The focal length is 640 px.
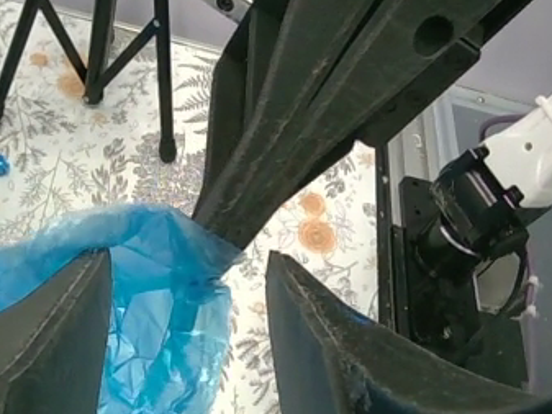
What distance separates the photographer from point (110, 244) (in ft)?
0.50

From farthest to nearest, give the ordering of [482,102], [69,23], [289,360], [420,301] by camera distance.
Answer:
[482,102]
[69,23]
[420,301]
[289,360]

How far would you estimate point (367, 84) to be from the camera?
15.4 centimetres

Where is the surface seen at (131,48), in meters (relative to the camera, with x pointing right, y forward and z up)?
(-0.132, 0.572, 0.145)

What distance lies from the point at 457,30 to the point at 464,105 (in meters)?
0.74

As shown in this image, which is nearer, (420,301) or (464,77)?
(420,301)

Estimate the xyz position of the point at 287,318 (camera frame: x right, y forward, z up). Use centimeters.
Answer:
(0.2, 10.6, -1.8)

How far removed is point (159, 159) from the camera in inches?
25.68

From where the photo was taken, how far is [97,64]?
61.7 centimetres

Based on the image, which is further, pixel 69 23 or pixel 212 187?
pixel 69 23

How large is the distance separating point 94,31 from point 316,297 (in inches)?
21.31

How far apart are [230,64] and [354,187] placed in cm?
52.2

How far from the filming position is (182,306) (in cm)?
16.1

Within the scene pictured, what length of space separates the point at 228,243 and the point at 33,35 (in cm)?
64.0

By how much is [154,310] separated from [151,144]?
1.700ft

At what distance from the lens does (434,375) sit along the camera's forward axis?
81 millimetres

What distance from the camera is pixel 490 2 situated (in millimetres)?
149

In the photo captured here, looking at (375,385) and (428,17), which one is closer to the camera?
(375,385)

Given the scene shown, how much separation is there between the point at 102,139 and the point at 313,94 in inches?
20.75

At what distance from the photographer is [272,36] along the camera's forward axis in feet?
0.59

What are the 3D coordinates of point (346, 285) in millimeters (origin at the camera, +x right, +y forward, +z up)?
(66, 632, -75)

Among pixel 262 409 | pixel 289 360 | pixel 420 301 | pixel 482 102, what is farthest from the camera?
pixel 482 102

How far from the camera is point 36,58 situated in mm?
682
